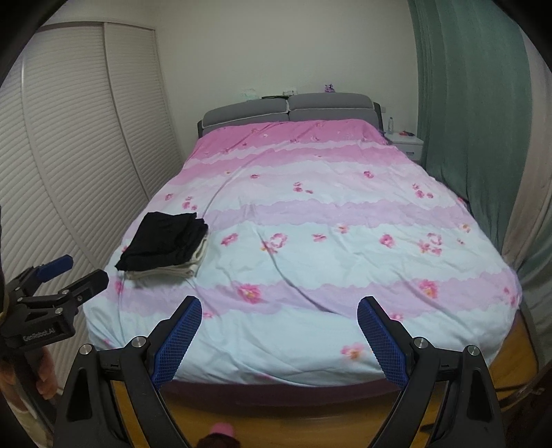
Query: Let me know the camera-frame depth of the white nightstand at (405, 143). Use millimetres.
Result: 1894mm.
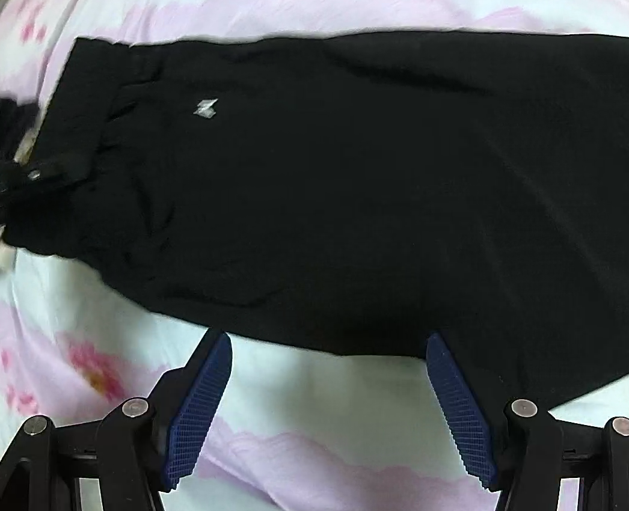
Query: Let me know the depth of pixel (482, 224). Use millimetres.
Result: 230mm.
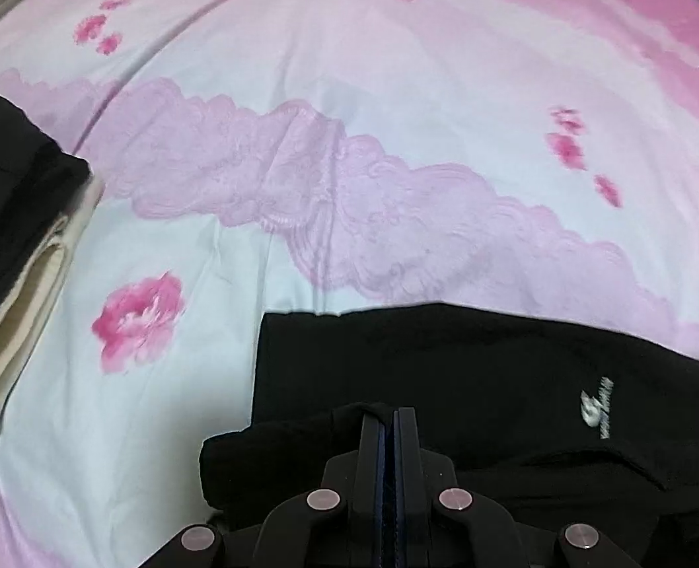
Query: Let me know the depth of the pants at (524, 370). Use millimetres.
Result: 248mm.
